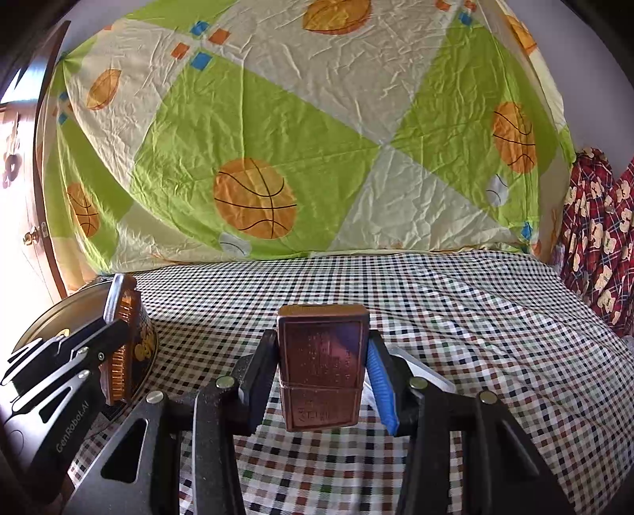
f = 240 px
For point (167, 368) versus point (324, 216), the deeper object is point (324, 216).
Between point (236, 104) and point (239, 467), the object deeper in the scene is point (236, 104).
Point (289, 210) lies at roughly 16.6in from the camera.
